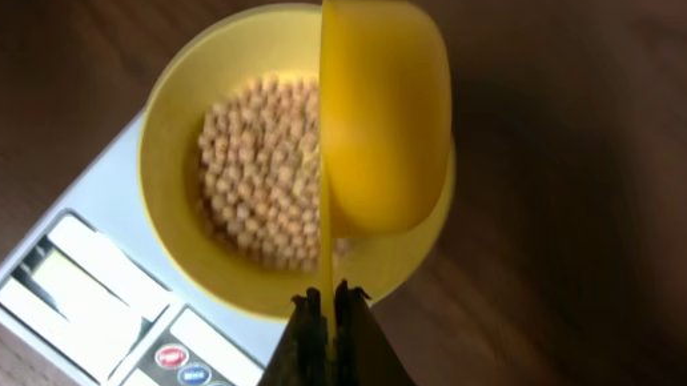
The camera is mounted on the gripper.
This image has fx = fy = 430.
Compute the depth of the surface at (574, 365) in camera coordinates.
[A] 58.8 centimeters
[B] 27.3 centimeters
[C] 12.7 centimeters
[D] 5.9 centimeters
B
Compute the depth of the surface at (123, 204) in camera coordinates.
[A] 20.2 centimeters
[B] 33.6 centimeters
A
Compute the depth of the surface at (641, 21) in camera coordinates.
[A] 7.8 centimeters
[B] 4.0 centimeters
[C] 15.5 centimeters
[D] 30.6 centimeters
D
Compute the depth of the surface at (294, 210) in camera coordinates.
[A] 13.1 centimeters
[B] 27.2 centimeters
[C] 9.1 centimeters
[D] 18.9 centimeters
D
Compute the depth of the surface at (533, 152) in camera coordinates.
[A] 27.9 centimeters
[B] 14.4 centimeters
A
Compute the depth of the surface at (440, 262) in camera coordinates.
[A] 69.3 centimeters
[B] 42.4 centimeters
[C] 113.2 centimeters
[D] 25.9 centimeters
D
